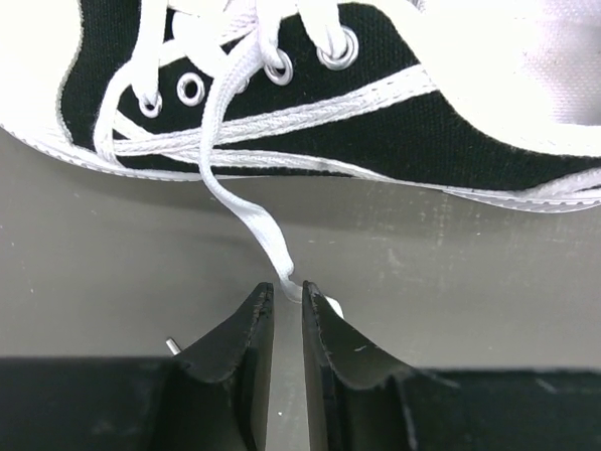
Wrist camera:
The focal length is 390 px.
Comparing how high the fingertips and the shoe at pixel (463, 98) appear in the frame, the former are lower.
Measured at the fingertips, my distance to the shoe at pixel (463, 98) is 0.092 m.
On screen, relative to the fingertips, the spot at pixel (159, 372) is lower.
